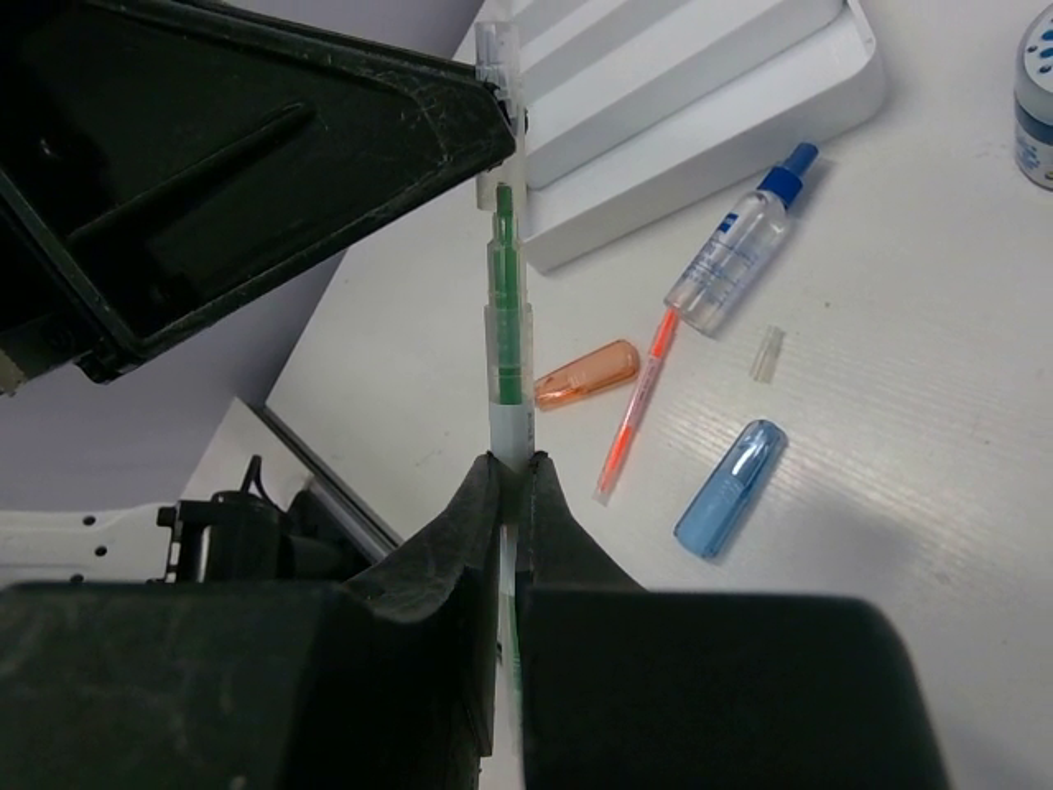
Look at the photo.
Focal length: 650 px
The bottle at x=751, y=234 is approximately 1.5 inches in width.
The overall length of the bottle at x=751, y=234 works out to 5.1 inches.
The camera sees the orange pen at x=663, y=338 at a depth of 16.6 inches.
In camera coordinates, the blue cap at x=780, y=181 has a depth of 15.2 inches.
